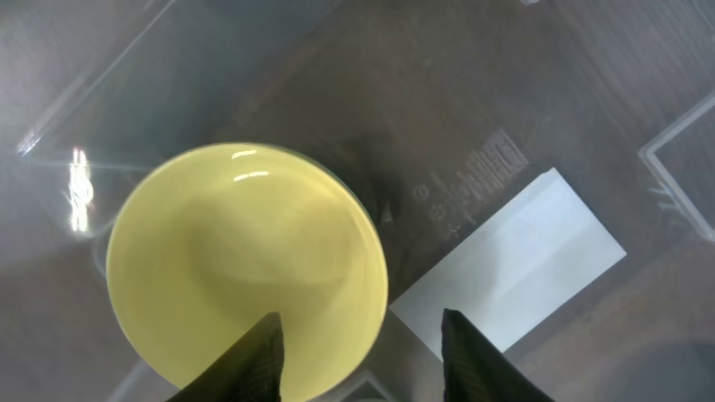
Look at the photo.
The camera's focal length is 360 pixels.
[request] remaining fingertip advance to the yellow bowl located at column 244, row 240? Roughly is fine. Reply in plain English.
[reply] For the fingertips to be even with the yellow bowl, the arm must advance 10 centimetres.
[request] How far to the side of the end effector does the yellow bowl lie? Roughly is fine. Reply in plain English.
[reply] To be in line with the yellow bowl, the fingertips should slide 6 centimetres left.
